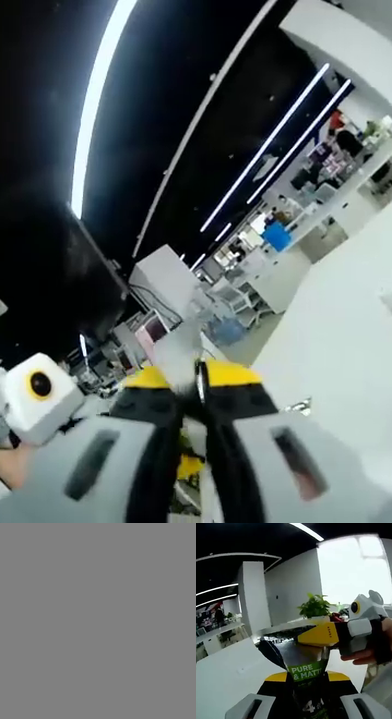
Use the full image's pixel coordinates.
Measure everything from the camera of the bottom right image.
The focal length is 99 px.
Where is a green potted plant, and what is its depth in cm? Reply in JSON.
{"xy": [314, 605], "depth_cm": 100.2}
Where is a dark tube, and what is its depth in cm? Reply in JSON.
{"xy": [304, 655], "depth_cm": 10.1}
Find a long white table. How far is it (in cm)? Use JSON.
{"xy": [229, 674], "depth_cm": 42.3}
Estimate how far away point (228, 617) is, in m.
4.042
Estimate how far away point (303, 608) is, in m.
1.060
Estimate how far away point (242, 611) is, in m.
2.506
